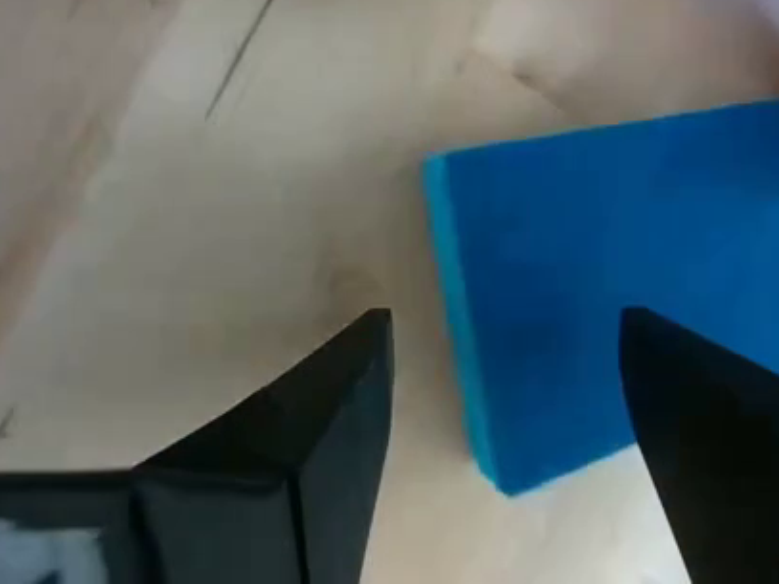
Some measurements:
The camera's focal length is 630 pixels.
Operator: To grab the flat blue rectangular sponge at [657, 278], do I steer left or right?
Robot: right
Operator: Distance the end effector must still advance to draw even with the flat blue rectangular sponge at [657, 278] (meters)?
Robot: 0.016
